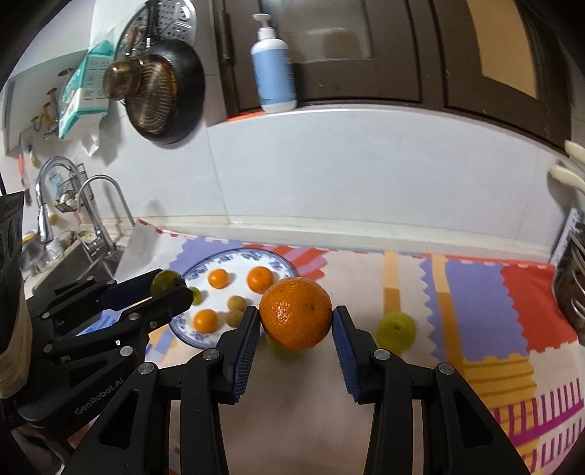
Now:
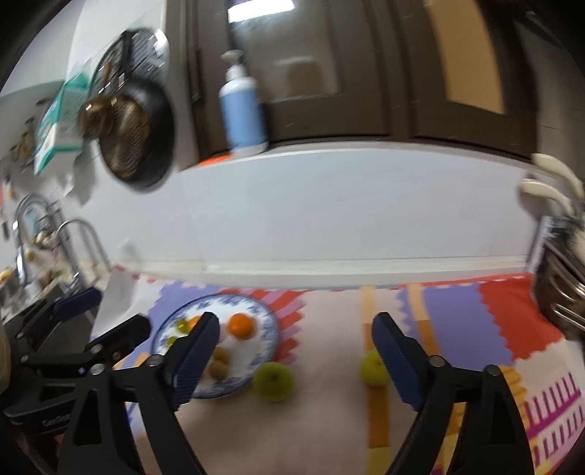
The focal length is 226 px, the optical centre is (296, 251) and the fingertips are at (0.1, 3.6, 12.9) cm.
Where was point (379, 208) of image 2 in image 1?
[407, 173]
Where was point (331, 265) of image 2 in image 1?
[355, 226]
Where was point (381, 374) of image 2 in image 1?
[400, 338]
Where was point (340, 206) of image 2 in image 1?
[368, 166]
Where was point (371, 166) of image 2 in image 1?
[402, 129]
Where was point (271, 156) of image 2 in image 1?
[301, 113]
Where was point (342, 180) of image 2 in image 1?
[371, 140]
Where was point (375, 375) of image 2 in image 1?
[393, 339]
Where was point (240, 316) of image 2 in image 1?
[260, 270]
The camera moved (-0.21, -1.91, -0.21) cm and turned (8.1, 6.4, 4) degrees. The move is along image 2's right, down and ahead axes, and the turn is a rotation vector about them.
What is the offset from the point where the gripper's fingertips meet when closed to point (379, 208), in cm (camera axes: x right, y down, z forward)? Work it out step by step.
Same point in image 1: (407, 173)
Lens distortion: too large to triangulate
Depth ≈ 32.7 cm
Right of the camera ≈ 12.8 cm
Down from the camera ≈ -6.6 cm
From the fingertips = (right, down, depth) - fingertips = (12.8, -6.6, 32.7) - (0.1, 3.6, 12.9) = (12.7, -10.2, 19.8) cm
Between the fingers? no
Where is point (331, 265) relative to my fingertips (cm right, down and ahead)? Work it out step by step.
Same point in image 1: (355, 226)
Lens distortion: too large to triangulate
Depth ≈ 39.0 cm
Right of the camera = (x - centre x) * depth / focal length = (331 - 296) * 39.0 / 226 = 6.0 cm
Down from the camera = (y - centre y) * depth / focal length = (265 - 251) * 39.0 / 226 = 2.4 cm
From the fingertips = (right, down, depth) - fingertips = (6.0, 2.4, 39.0) - (0.1, 3.6, 12.9) = (5.9, -1.2, 26.1) cm
Between the fingers? no
